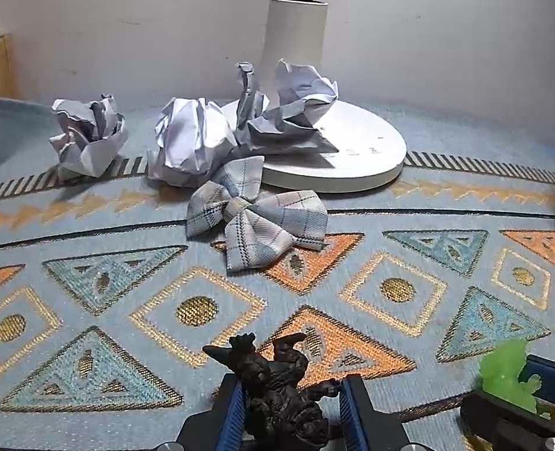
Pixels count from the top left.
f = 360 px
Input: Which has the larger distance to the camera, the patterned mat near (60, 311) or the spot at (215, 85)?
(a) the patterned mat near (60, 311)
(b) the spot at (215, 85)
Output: (b) the spot at (215, 85)
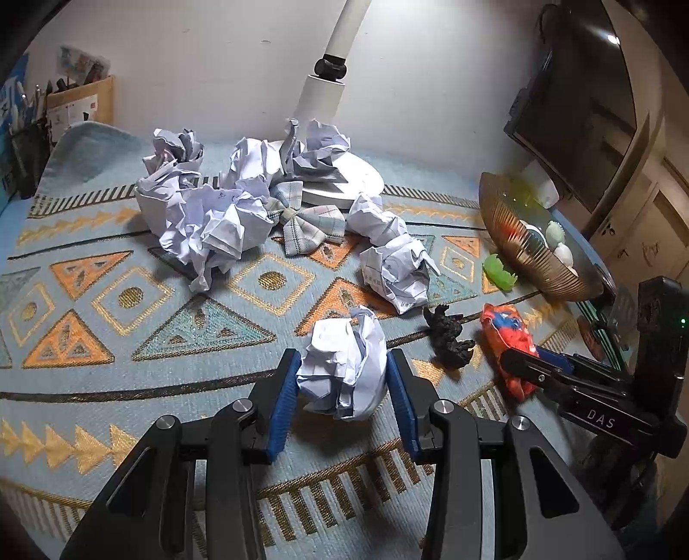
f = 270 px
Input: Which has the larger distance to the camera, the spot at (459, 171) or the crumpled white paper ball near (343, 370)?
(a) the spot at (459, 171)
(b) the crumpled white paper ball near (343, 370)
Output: (a) the spot at (459, 171)
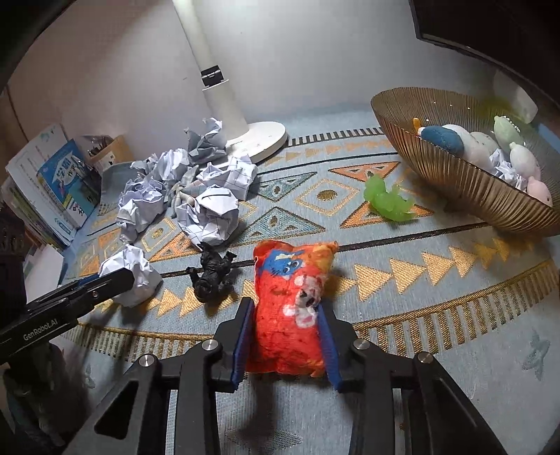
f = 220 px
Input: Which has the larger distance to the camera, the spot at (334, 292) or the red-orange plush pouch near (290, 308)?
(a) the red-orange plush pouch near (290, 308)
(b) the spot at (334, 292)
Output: (b) the spot at (334, 292)
